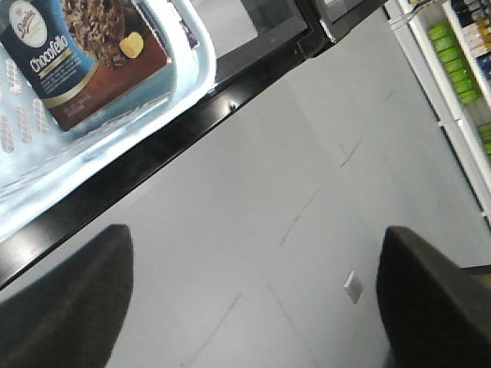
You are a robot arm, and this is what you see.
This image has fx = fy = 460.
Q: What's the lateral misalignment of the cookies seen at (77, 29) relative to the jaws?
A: It's 14.1 cm left.
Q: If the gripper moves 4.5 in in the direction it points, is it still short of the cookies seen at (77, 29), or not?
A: yes
